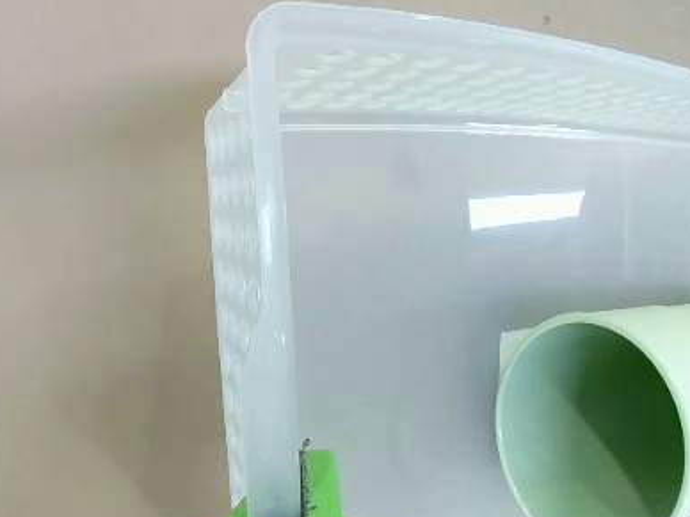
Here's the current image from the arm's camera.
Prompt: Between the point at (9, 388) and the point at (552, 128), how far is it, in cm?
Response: 24.1 centimeters

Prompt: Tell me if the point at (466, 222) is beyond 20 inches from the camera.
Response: no

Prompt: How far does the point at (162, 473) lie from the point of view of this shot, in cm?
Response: 23.3 centimeters

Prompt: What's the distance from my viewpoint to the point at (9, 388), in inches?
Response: 8.4 inches

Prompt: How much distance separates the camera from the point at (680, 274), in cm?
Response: 29.7 centimeters

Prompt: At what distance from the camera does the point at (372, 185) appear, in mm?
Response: 245 millimeters

